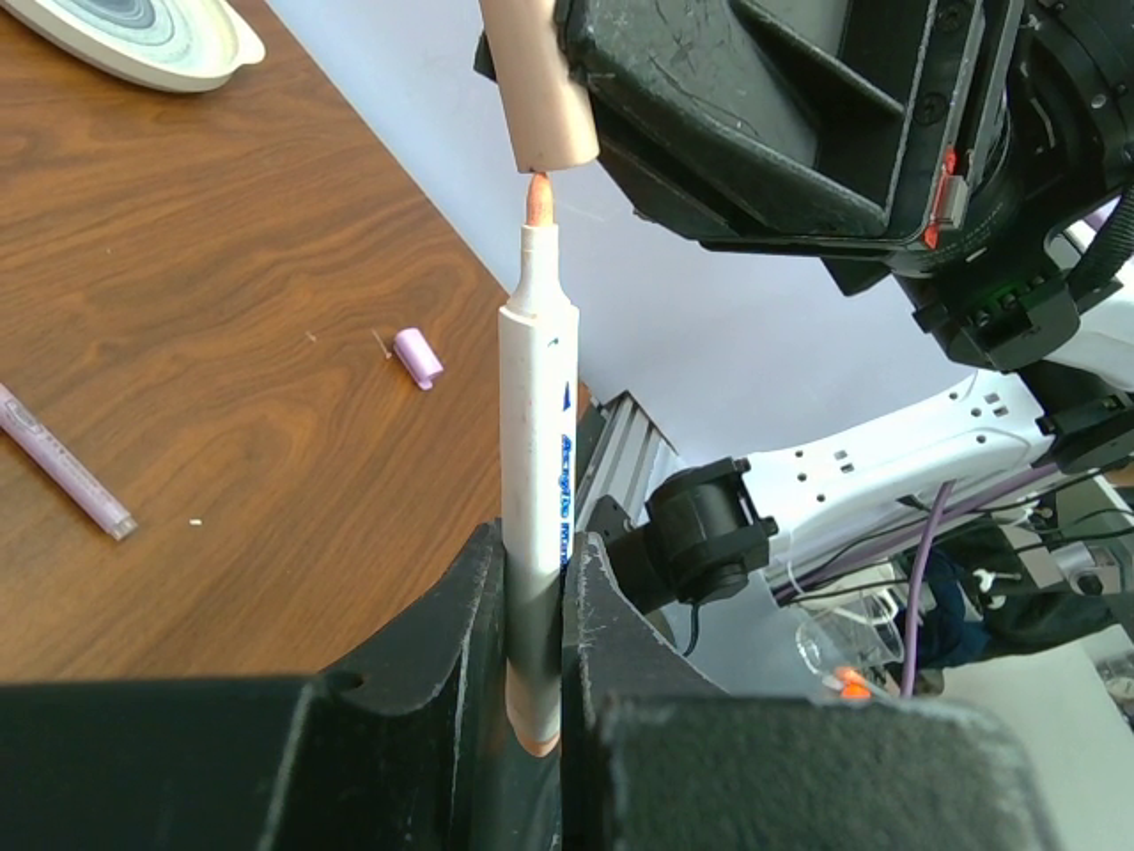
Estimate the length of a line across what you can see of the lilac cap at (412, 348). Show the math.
Real size ≈ 4.1 cm
Endpoints: (400, 331), (433, 378)
Size in the image = √((433 - 400)² + (378 - 331)²) = 57 px
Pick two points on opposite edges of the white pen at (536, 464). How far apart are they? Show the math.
Real size ≈ 1.2 cm
Endpoints: (502, 464), (573, 466)
Size in the image = √((573 - 502)² + (466 - 464)²) = 71 px
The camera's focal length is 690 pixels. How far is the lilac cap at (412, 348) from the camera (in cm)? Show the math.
Depth = focal length · real size / size in the image = 690 · 4.1 / 57 = 49.6 cm
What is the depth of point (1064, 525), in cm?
80.4
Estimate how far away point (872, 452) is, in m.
0.464
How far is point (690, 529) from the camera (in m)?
0.473
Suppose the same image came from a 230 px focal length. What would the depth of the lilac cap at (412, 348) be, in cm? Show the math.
Depth = focal length · real size / size in the image = 230 · 4.1 / 57 = 16.5 cm
